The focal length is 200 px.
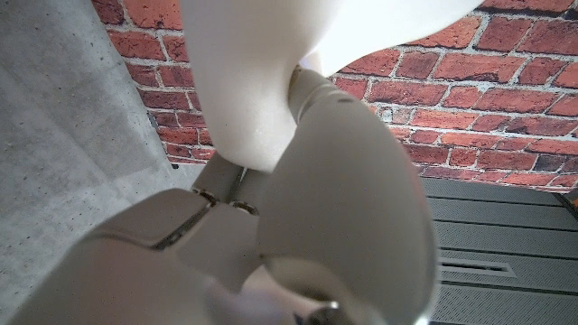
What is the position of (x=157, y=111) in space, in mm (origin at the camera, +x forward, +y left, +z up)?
(635, 427, 170)

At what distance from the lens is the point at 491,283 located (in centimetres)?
119.8

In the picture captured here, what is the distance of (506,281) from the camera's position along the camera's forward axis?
1203 mm

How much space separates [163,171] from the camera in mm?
827

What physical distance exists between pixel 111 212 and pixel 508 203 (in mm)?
2412

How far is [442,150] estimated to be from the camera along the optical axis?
0.67 metres

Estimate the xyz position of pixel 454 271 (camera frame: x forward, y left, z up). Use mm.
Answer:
(1261, -1020, -591)

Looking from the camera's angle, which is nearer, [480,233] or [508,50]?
[508,50]

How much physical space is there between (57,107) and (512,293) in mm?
2088

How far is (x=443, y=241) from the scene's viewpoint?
139.6 centimetres

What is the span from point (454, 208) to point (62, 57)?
2139 mm

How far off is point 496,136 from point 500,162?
0.402 ft

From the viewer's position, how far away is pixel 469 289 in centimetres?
118.7

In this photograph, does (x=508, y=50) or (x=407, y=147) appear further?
(x=407, y=147)

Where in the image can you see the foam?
[262, 81]

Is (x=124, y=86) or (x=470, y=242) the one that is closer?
(x=124, y=86)

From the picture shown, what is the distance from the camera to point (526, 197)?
1572mm

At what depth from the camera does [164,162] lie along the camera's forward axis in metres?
0.83
